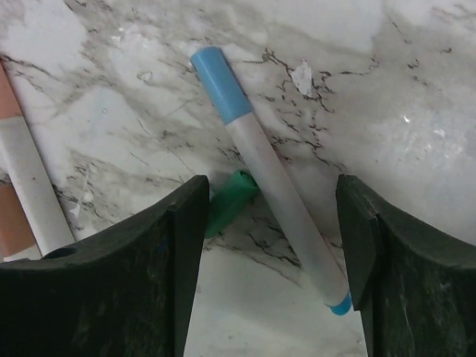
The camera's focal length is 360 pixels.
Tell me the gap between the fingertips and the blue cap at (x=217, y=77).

4.7cm

